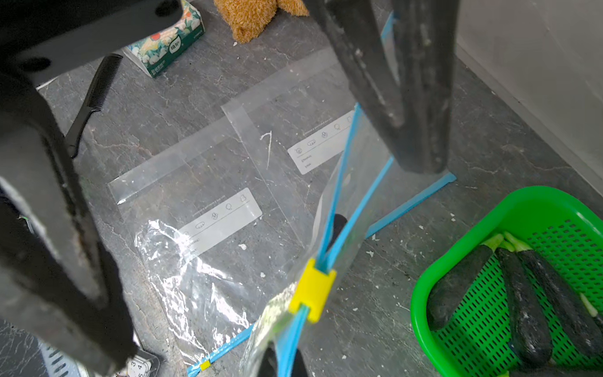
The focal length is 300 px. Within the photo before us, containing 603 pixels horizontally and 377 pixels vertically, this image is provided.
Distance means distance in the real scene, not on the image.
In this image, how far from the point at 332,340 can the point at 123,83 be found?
0.56 meters

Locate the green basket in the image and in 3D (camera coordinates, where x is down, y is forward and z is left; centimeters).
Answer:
(423, 292), at (11.4, 35.4, -14.1)

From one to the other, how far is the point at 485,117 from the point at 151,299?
2.028 ft

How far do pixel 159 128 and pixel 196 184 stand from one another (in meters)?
0.13

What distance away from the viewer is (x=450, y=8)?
61mm

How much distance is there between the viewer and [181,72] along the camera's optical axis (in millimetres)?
564

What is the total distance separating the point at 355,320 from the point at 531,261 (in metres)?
0.26

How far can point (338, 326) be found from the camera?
42.8 centimetres

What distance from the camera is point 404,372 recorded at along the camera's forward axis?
16.21 inches

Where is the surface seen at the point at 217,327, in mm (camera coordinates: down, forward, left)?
(189, 424, 124)

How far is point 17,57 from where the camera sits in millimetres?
74

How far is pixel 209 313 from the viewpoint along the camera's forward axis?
0.43 m

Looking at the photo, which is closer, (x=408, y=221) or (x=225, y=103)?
(x=408, y=221)

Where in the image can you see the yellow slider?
(312,290)

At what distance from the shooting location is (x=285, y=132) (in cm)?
52.5

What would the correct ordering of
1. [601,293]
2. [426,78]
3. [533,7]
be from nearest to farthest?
[426,78] → [601,293] → [533,7]

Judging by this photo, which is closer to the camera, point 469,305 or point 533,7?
point 469,305

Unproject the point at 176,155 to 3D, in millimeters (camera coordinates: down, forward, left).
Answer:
(-54, 508, 220)

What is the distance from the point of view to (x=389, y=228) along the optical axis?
474 millimetres
